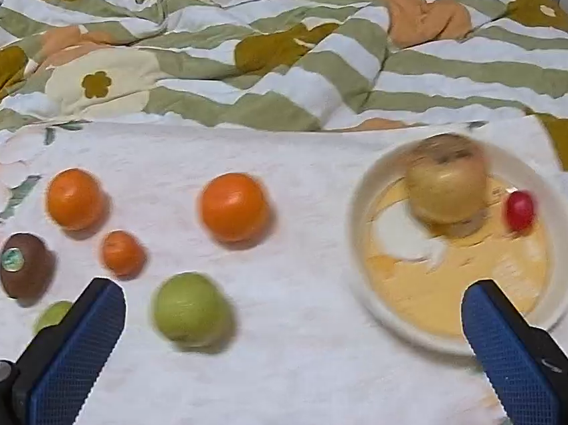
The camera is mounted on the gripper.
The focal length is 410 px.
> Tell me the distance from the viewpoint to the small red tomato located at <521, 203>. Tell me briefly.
Maybe 30.3 centimeters.
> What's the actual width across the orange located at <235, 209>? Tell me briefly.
5.5 centimeters wide.
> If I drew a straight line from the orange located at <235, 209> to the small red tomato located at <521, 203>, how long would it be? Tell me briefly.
approx 23.5 centimeters
